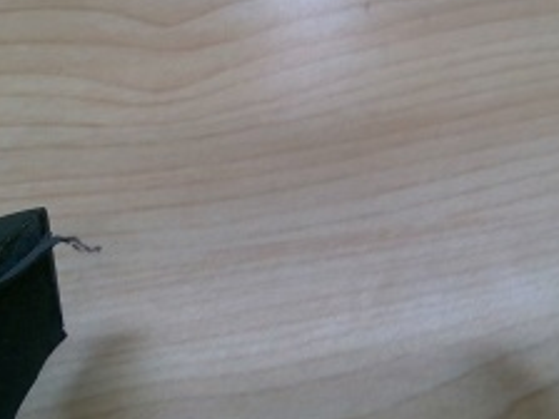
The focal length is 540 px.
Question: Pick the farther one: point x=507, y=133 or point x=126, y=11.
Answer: It would be point x=126, y=11.

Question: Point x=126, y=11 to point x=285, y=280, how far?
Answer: approx 3.9 in

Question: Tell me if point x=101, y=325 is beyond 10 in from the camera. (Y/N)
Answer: N

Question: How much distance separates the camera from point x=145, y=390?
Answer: Roughly 4.3 in from the viewpoint.

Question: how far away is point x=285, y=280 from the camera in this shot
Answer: Estimated at 4.8 in.

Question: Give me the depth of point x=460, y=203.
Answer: The camera is 5.2 in from point x=460, y=203.

